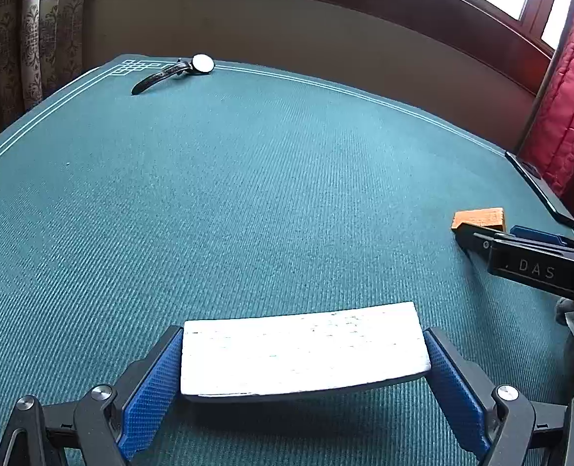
z offset point (132, 141) from point (146, 233) (inches): 2.3
point (246, 156) distance to camera (inches): 8.7
point (246, 156) to point (146, 233) dist (inches): 3.9
which farther point (121, 382) or point (417, 441): point (417, 441)
